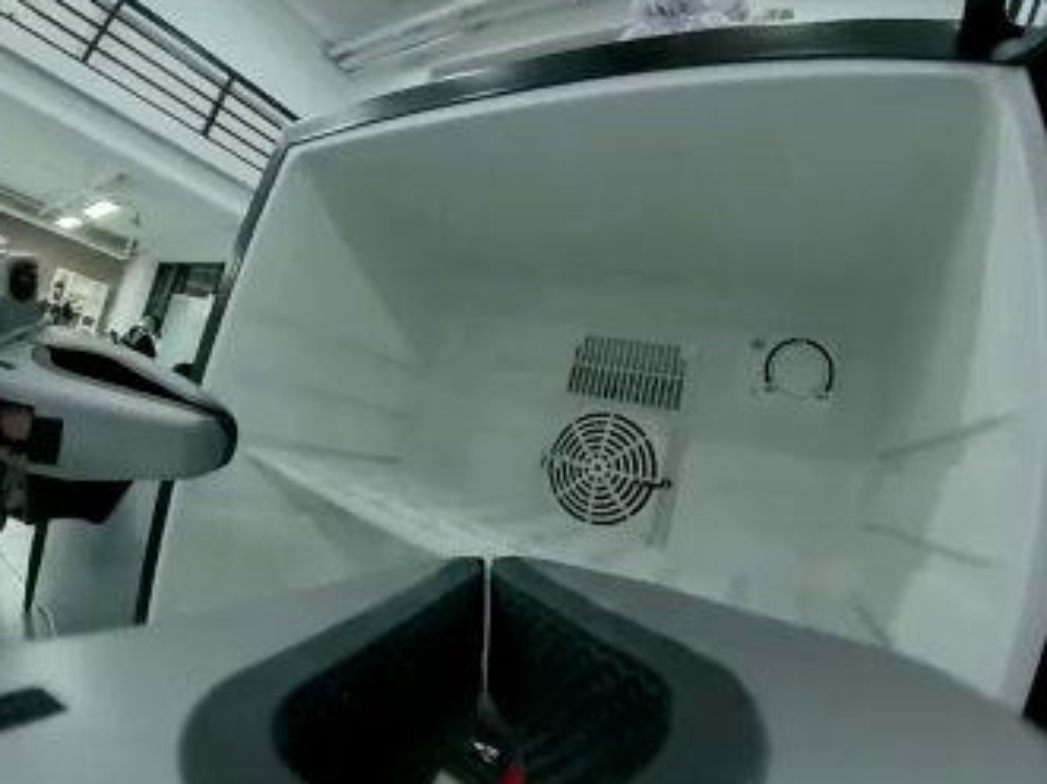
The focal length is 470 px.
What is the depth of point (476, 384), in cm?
41.2
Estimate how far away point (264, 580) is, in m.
0.301
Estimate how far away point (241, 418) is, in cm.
28.5
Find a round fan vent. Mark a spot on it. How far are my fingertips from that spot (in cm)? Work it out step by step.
Where the fingertips would meet: pixel (458, 557), depth ≈ 10.7 cm
Round fan vent: pixel (599, 466), depth ≈ 33.2 cm
Forward = object depth − fingertip depth = 33.2 − 10.7 = 22.5 cm
Right of the fingertips ≈ 8.7 cm
Down from the fingertips ≈ 4.3 cm
Total distance = √(forward² + right² + down²) = √(22.5² + 8.7² + 4.3²) = 24.5 cm
